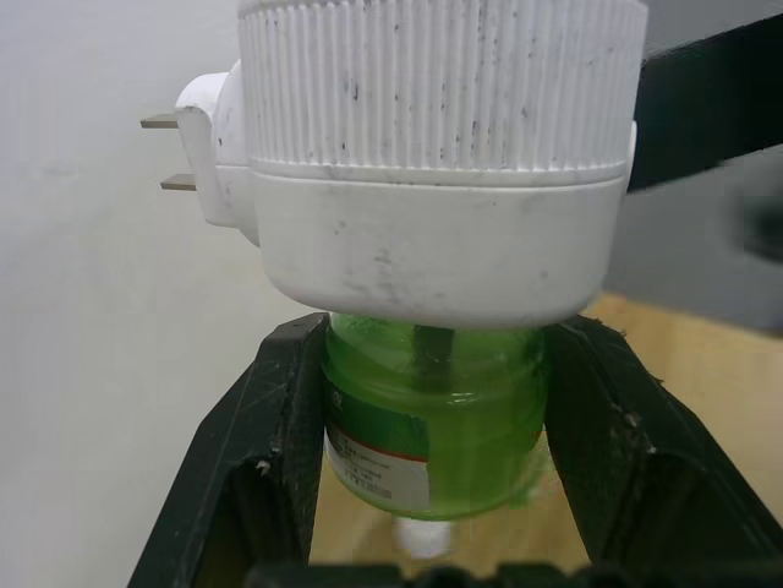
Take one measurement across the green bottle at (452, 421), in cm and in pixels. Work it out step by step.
True size ≈ 3.6 cm
Edges: (328, 412), (541, 429)
Size in pixels = √((541 - 328)² + (429 - 412)²) = 214 px
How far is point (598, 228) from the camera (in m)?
0.058
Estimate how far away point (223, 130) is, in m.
0.067
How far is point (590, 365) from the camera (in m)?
0.071
